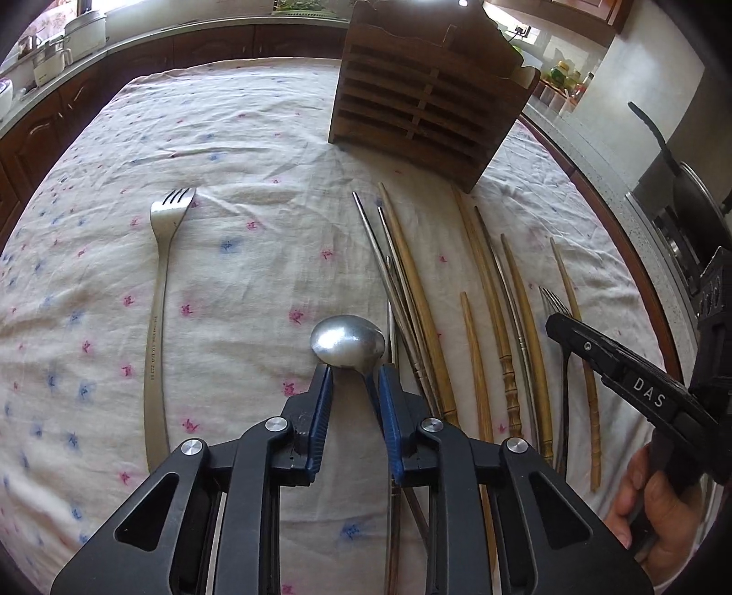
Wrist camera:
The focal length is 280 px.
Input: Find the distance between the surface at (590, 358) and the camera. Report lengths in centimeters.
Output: Roughly 12.8 centimeters from the viewpoint.
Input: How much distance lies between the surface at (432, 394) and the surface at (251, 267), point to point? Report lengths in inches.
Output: Approximately 4.5 inches.
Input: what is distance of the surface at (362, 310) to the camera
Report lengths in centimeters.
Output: It's 14.7 centimeters away.
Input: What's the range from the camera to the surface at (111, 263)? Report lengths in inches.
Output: The depth is 4.9 inches.
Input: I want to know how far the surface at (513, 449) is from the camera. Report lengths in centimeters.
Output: Somewhere near 6.4 centimeters.
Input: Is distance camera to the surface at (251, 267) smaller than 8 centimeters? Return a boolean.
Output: False
